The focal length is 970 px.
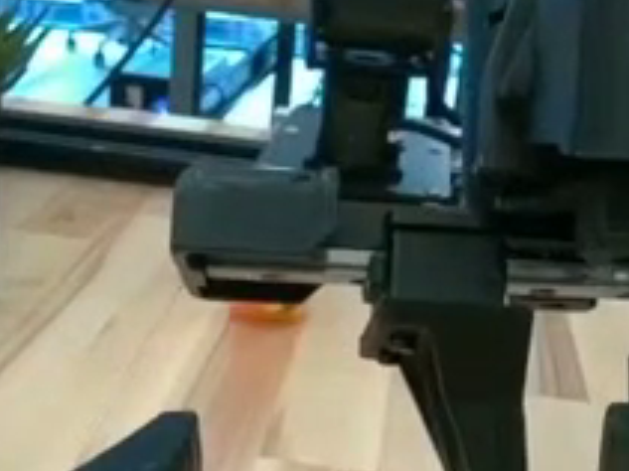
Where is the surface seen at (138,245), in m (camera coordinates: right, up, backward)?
(-0.098, -0.006, -0.536)

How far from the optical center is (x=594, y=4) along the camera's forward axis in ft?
0.504

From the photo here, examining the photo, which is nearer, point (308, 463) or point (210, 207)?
point (210, 207)

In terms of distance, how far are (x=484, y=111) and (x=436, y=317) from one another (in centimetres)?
4.6

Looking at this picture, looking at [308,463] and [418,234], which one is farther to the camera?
[308,463]

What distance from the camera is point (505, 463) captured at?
194mm

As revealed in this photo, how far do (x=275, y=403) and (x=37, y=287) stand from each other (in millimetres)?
151

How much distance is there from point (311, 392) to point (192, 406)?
5.1 cm

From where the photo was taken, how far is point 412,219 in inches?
7.56

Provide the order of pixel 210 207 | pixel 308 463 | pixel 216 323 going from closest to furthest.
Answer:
pixel 210 207, pixel 308 463, pixel 216 323

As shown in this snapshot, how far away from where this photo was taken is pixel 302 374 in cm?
41.5

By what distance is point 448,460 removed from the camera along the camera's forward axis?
0.209 meters

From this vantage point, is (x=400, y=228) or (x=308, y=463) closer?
(x=400, y=228)

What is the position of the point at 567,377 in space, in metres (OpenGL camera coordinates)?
(0.115, -0.065, -0.436)

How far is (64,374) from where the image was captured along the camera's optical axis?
39.5 cm

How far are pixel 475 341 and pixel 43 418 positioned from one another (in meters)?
0.224

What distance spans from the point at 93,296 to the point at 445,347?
0.312m

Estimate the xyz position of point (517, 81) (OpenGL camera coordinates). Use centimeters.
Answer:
(3.9, 2.9, -18.7)

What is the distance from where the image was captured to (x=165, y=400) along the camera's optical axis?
1.254 ft

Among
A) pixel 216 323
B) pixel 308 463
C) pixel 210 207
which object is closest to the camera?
pixel 210 207

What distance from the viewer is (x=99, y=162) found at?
64.5cm

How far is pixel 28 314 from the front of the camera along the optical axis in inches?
17.43

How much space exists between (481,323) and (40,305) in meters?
0.312
